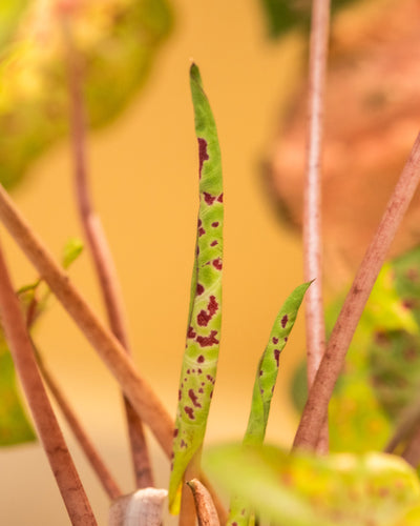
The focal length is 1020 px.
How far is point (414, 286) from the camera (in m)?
0.24
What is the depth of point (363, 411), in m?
0.25
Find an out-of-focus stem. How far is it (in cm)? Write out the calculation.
Location: (100, 250)
Opposite edges: (65, 17), (144, 484)
Apparent size = √((144 − 65)² + (484 − 17)²) = 474 px
Real size ≈ 10.0 cm
Distance = focal length × real size ÷ apparent size = 1020 × 10.0 ÷ 474 = 21.5 cm
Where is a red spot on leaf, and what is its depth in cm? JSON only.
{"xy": [202, 153], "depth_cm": 15.2}
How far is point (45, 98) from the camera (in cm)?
29.5
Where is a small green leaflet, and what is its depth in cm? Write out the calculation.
Location: (201, 301)
Opposite edges: (175, 512), (194, 64)
Apparent size = √((194 − 175)² + (512 − 64)²) = 448 px
Real size ≈ 6.9 cm
Distance = focal length × real size ÷ apparent size = 1020 × 6.9 ÷ 448 = 15.7 cm
